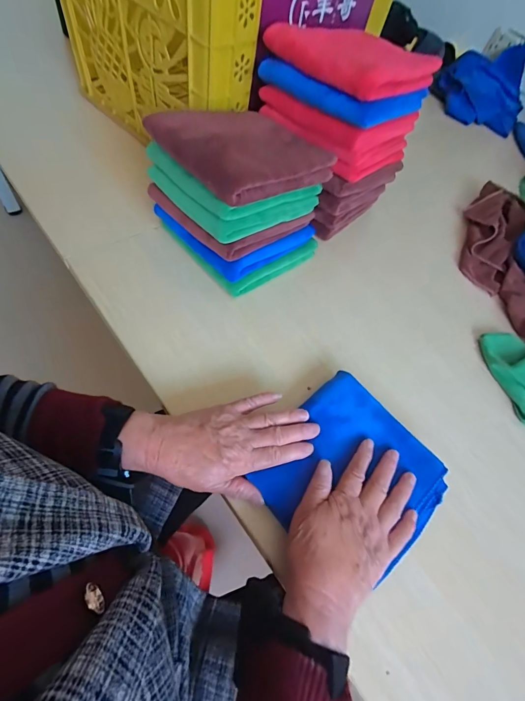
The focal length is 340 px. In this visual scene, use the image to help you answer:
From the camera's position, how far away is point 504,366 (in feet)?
1.60

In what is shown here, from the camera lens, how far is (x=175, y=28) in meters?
0.48

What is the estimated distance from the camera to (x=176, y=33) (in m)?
0.49

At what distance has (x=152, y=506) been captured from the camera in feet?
1.57

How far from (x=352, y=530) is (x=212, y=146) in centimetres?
41.1

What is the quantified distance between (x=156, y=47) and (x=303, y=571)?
0.71 meters

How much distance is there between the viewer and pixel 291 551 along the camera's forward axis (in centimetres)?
29.1

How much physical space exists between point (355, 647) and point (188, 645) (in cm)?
19.8

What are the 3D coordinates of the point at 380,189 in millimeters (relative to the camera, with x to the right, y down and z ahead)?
(205, -279, 598)

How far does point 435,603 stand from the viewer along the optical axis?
34.9 centimetres

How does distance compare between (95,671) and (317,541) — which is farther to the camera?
(317,541)

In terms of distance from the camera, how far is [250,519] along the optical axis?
34.5 centimetres

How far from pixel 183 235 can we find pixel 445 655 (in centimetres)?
55.6

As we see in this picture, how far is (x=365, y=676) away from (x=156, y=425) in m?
0.28

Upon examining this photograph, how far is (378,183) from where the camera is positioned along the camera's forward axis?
0.57 metres

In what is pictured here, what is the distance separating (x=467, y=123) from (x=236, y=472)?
114.0 cm

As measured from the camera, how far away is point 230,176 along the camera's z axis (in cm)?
36.7

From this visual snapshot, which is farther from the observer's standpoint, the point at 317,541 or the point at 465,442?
the point at 465,442

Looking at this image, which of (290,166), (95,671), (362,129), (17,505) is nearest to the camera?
(95,671)

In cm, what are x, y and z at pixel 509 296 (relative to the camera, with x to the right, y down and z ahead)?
(41.3, -9.1, 57.6)

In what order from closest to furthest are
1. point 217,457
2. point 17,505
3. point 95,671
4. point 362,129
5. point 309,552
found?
point 95,671 < point 17,505 < point 309,552 < point 217,457 < point 362,129

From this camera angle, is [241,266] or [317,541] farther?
[241,266]

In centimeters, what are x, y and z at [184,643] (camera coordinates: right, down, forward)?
(-8.7, 32.7, 38.5)
